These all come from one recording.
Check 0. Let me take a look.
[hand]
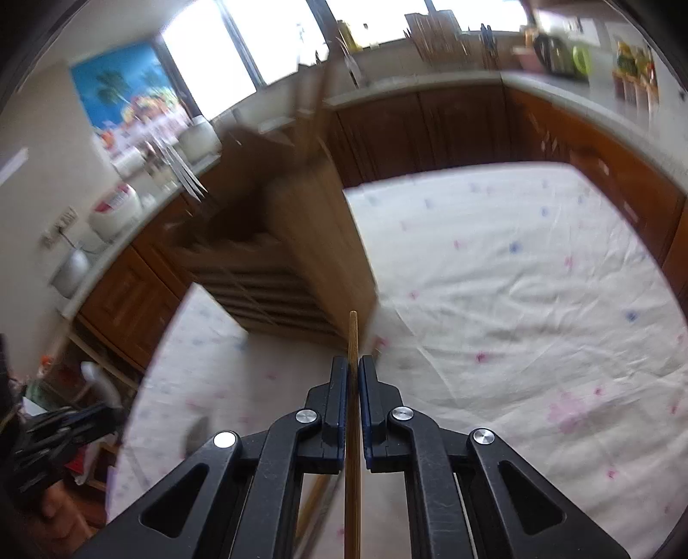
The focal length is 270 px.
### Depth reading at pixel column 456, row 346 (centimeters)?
~17.4 cm

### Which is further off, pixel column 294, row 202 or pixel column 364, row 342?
pixel column 364, row 342

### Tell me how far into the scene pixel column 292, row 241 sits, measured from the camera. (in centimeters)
~13.4 cm

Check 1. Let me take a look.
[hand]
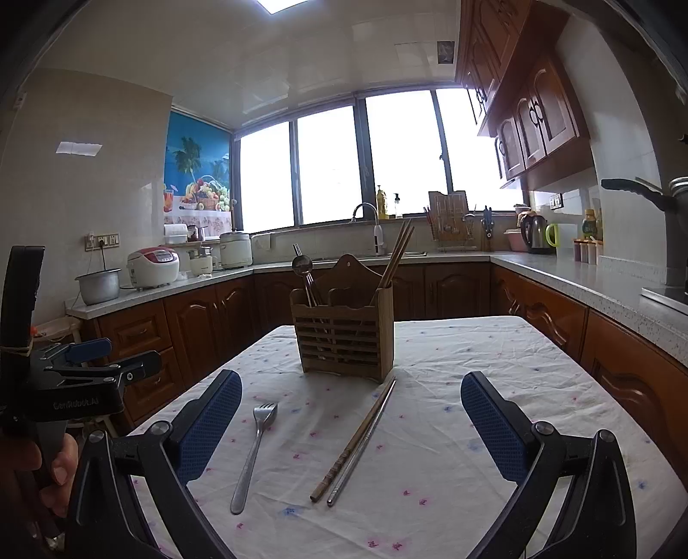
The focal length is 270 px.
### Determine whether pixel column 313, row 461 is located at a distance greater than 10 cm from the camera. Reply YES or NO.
YES

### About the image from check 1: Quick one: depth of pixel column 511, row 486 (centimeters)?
~14.3 cm

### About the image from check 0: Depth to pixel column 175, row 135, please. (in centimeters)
~141.8 cm

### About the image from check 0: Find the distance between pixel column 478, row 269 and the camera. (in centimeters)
~21.1 cm

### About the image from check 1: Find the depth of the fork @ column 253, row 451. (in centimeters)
~22.9 cm

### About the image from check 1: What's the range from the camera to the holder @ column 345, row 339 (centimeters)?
~37.0 cm

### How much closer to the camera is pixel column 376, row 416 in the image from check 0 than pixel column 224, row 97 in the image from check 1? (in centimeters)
142.0 cm

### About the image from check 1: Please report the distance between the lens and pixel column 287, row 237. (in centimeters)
~206.0 cm

